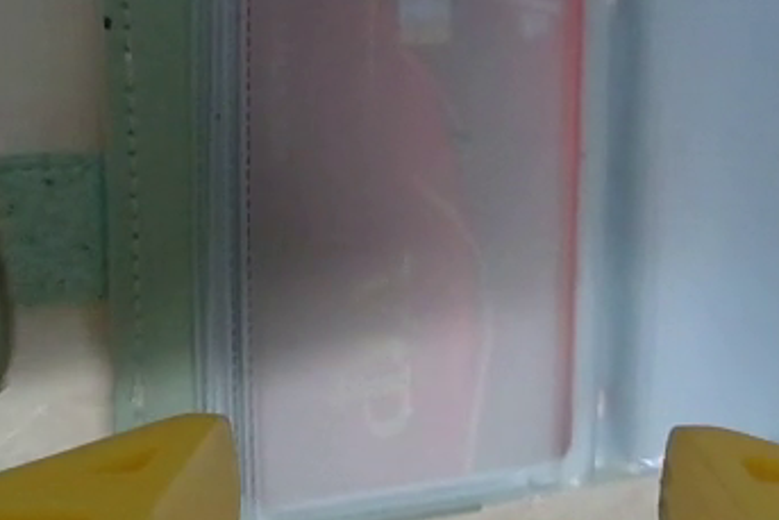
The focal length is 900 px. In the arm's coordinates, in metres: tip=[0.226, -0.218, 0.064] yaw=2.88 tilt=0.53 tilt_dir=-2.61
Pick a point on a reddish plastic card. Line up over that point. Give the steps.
Reddish plastic card: pixel (414, 223)
Going straight down, the gripper lands at: (335, 340)
Error right in the image ~ 0.012 m
Error up in the image ~ 0.017 m
Image right, in the arm's axes = (cos(yaw), sin(yaw)) = (cos(2.88), sin(2.88)) = (-0.966, 0.259)
Image up, in the arm's axes = (-sin(yaw), cos(yaw)) = (-0.259, -0.966)
Move = error right * image right + error up * image up = 0.012 * (-0.966, 0.259) + 0.017 * (-0.259, -0.966) = (-0.016, -0.013) m
Goal = tip + move = (0.226, -0.218) + (-0.016, -0.013) = (0.210, -0.231) m
Length of the move = sqrt((-0.016)**2 + (-0.013)**2) = 0.021 m
Already lined up (within 0.02 m)? 0.021 >= 0.02, so no
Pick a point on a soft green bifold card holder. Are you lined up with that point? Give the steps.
Soft green bifold card holder: pixel (766, 200)
Going straight down, the gripper lands at: (335, 340)
Error right in the image ~ 0.079 m
Error up in the image ~ 0.017 m
Image right, in the arm's axes = (cos(yaw), sin(yaw)) = (cos(2.88), sin(2.88)) = (-0.966, 0.259)
Image up, in the arm's axes = (-sin(yaw), cos(yaw)) = (-0.259, -0.966)
Move = error right * image right + error up * image up = 0.079 * (-0.966, 0.259) + 0.017 * (-0.259, -0.966) = (-0.081, 0.004) m
Goal = tip + move = (0.226, -0.218) + (-0.081, 0.004) = (0.145, -0.214) m
Length of the move = sqrt((-0.081)**2 + 0.004**2) = 0.081 m
Lined up (within 0.02 m)? 0.081 >= 0.02, so no
